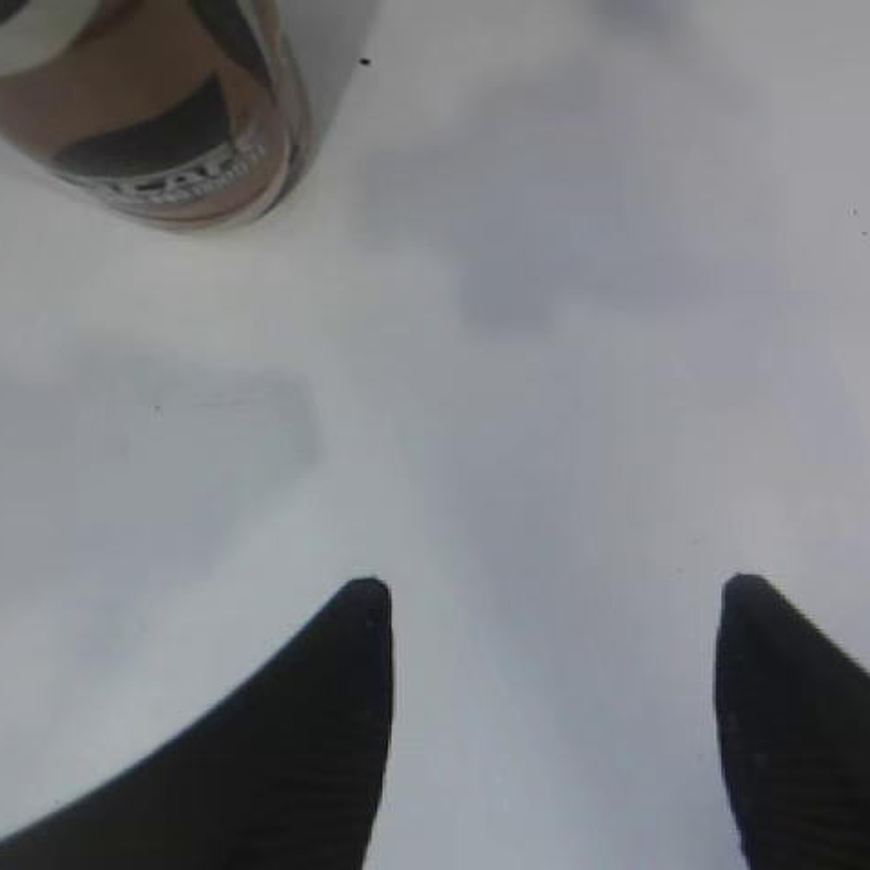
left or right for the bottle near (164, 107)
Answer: Left
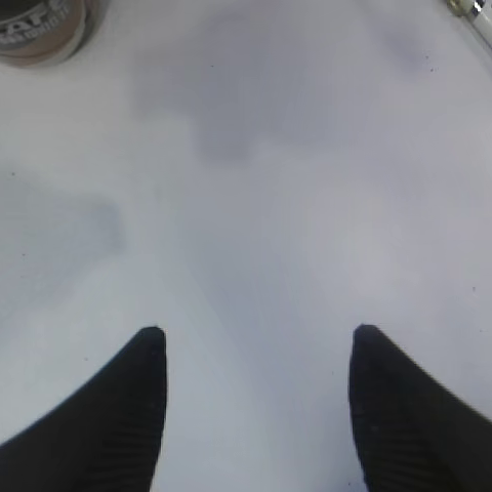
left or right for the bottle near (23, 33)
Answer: Left
